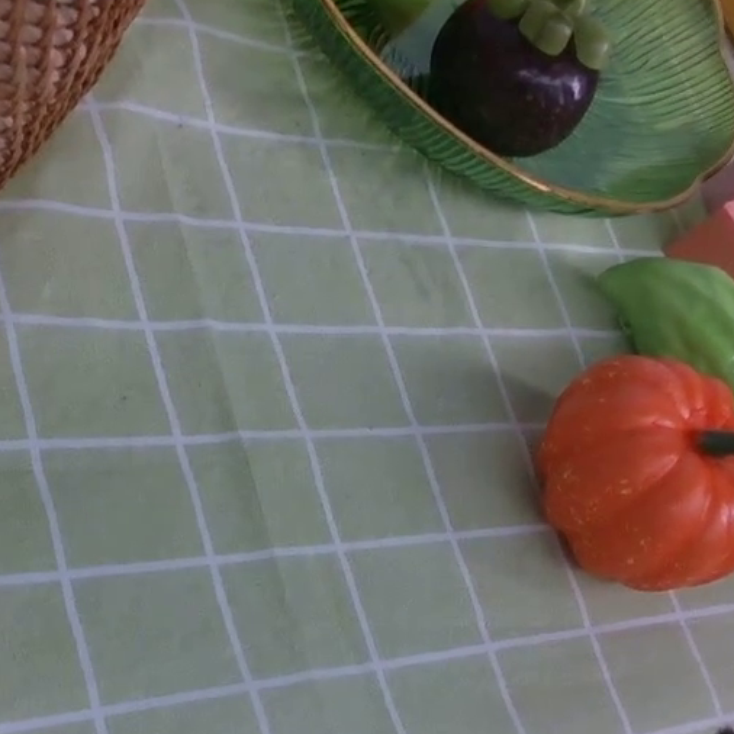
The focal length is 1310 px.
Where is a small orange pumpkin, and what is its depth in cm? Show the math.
Position in the image: (654, 462)
Opposite edges: (614, 581), (700, 373)
Span in the image = √((700 - 614)² + (581 - 373)²) = 225 px
Actual span ≈ 7.6 cm
Distance from the camera = focal length × actual span / span in the image = 1310 × 7.6 / 225 = 44.2 cm
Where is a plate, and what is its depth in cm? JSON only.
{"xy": [654, 139], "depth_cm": 57.0}
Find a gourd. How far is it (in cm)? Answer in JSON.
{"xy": [692, 321], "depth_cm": 49.3}
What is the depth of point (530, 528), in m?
0.448
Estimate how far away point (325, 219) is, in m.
0.455
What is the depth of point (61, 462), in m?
0.363
